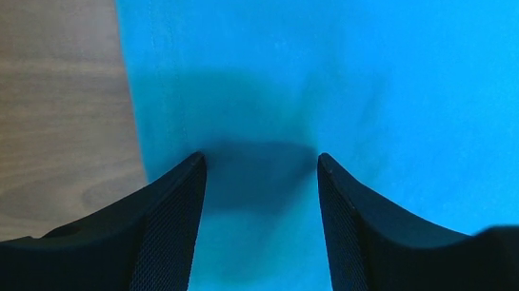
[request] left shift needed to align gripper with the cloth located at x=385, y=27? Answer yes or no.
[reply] No.
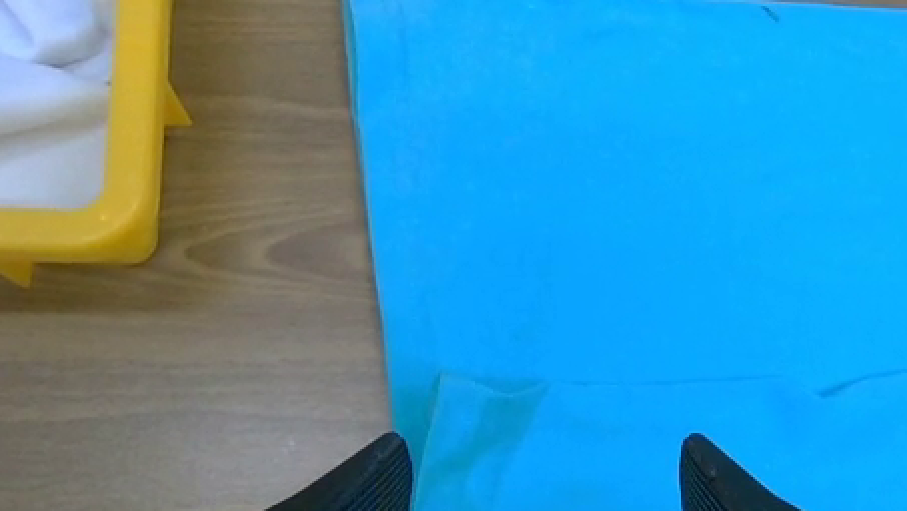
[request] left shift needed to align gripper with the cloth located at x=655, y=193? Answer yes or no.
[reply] No.
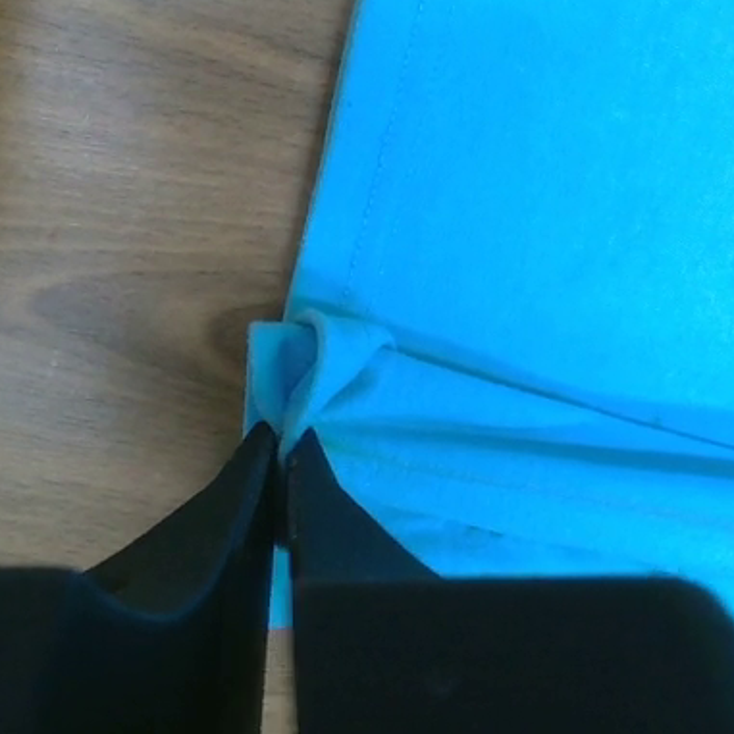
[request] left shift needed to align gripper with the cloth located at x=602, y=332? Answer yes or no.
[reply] No.
